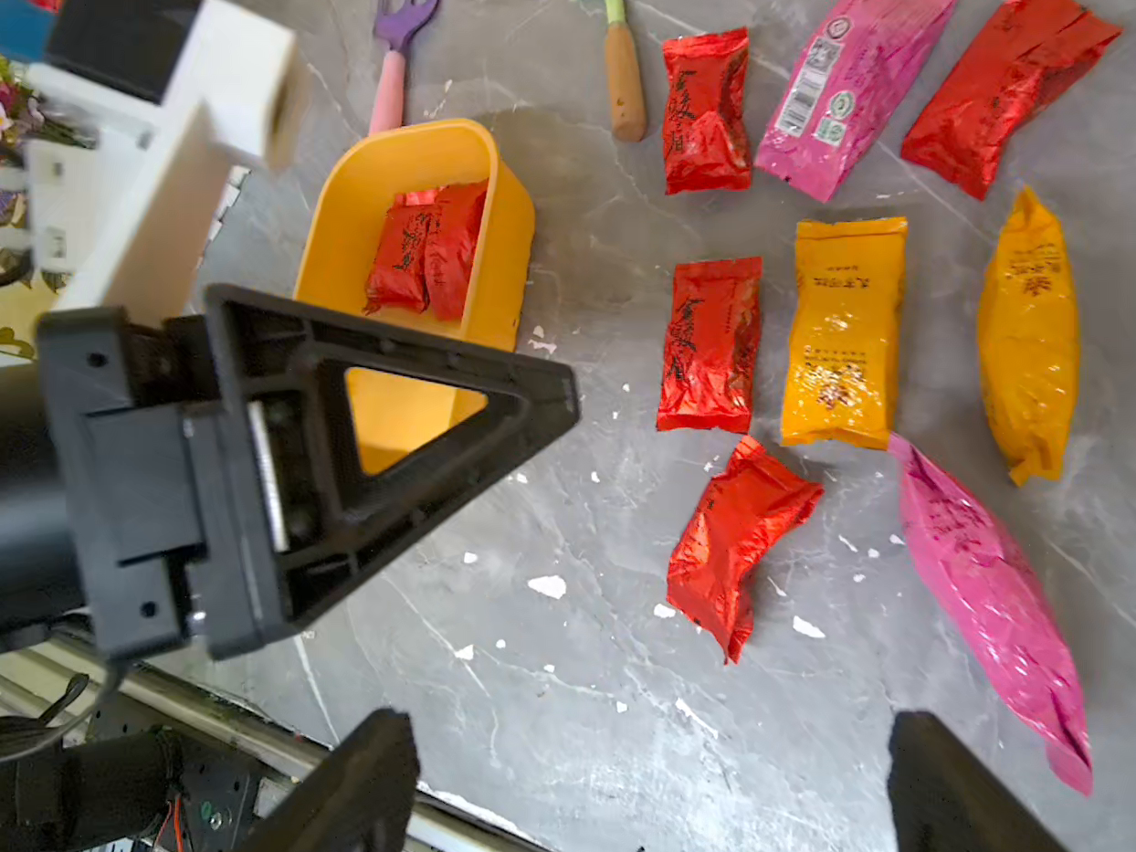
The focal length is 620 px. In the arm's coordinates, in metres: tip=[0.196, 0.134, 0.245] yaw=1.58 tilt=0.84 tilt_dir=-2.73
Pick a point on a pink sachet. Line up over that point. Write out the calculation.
Pink sachet: at (971, 562)
Spot straight below the gripper: (828, 639)
Error right in the picture: about 0.063 m
Error up in the picture: about 0.032 m
Picture right, in the arm's axes = (cos(yaw), sin(yaw)) = (cos(1.58), sin(1.58)) = (-0.009, 1.000)
Picture up, in the arm's axes = (-sin(yaw), cos(yaw)) = (-1.000, -0.009)
Move = error right * picture right + error up * picture up = 0.063 * (-0.009, 1.000) + 0.032 * (-1.000, -0.009) = (-0.033, 0.063) m
Goal = tip + move = (0.196, 0.134) + (-0.033, 0.063) = (0.163, 0.197) m
Distance to move = sqrt((-0.033)^2 + 0.063^2) = 0.071 m
Lined up before moving (within 0.02 m)? 0.071 >= 0.02, so no
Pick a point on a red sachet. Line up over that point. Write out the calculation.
Red sachet: at (1044, 40)
Spot straight below the gripper: (828, 639)
Error right in the picture: about 0.126 m
Error up in the picture: about 0.266 m
Picture right, in the arm's axes = (cos(yaw), sin(yaw)) = (cos(1.58), sin(1.58)) = (-0.009, 1.000)
Picture up, in the arm's axes = (-sin(yaw), cos(yaw)) = (-1.000, -0.009)
Move = error right * picture right + error up * picture up = 0.126 * (-0.009, 1.000) + 0.266 * (-1.000, -0.009) = (-0.267, 0.124) m
Goal = tip + move = (0.196, 0.134) + (-0.267, 0.124) = (-0.071, 0.258) m
Distance to move = sqrt((-0.267)^2 + 0.124^2) = 0.294 m
Lined up before moving (within 0.02 m)? 0.294 >= 0.02, so no
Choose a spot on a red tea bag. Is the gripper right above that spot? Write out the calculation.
Red tea bag: at (715, 314)
Spot straight below the gripper: (828, 639)
Error right in the picture: about -0.045 m
Error up in the picture: about 0.158 m
Picture right, in the arm's axes = (cos(yaw), sin(yaw)) = (cos(1.58), sin(1.58)) = (-0.009, 1.000)
Picture up, in the arm's axes = (-sin(yaw), cos(yaw)) = (-1.000, -0.009)
Move = error right * picture right + error up * picture up = -0.045 * (-0.009, 1.000) + 0.158 * (-1.000, -0.009) = (-0.158, -0.046) m
Goal = tip + move = (0.196, 0.134) + (-0.158, -0.046) = (0.038, 0.088) m
Distance to move = sqrt((-0.158)^2 + (-0.046)^2) = 0.165 m
Lined up (within 0.02 m)? 0.165 >= 0.02, so no
